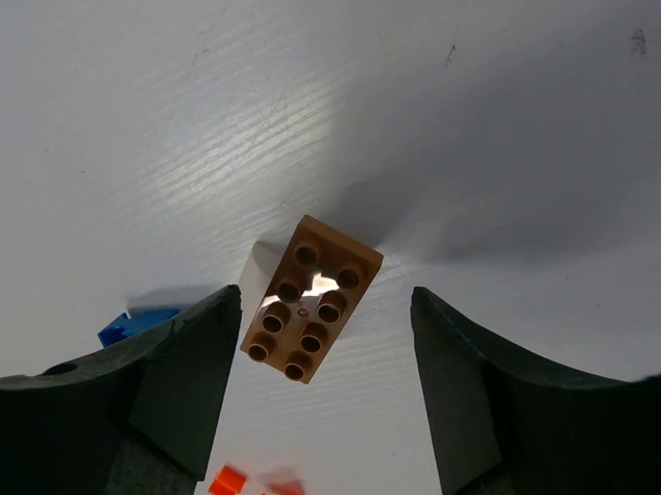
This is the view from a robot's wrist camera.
1. Is the spot at (80,439) or is the spot at (375,24) the farther one from the camera?
The spot at (375,24)
2. Is the spot at (410,142) less than 90 millimeters out from the lens? Return a boolean.
False
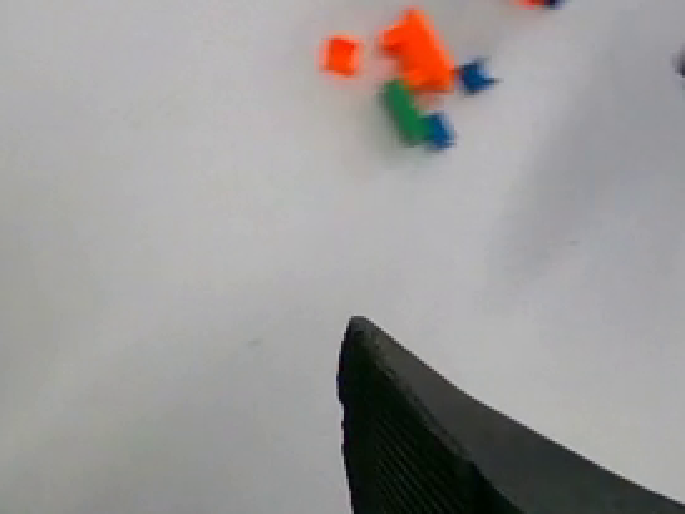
3. Is the spot at (352,289) less than 1000 millimeters out from the lens? Return a boolean.
True
